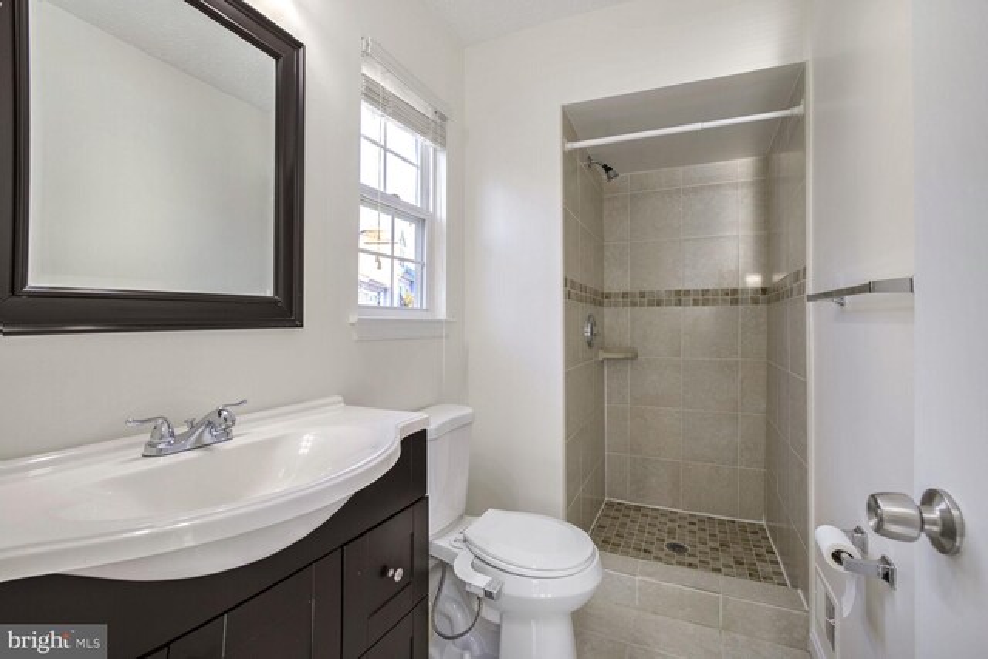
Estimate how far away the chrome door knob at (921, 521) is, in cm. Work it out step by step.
Edge pixels: (866, 500), (964, 529)
Real size ≈ 11.0 cm
Size in pixels = √((964 − 866)² + (529 − 500)²) = 102 px
Focal length ≈ 430 px
Distance = focal length × real size / size in pixels = 430 × 11.0 / 102 = 46.4 cm
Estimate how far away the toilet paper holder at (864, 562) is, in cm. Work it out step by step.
Edge pixels: (833, 553), (896, 579)
Real size ≈ 13.0 cm
Size in pixels = √((896 − 833)² + (579 − 553)²) = 68 px
Distance = focal length × real size / size in pixels = 430 × 13.0 / 68 = 82.2 cm
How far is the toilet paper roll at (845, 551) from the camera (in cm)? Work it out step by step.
Edge pixels: (818, 525), (849, 614)
Real size ≈ 18.7 cm
Size in pixels = √((849 − 818)² + (614 − 525)²) = 94 px
Distance = focal length × real size / size in pixels = 430 × 18.7 / 94 = 85.5 cm
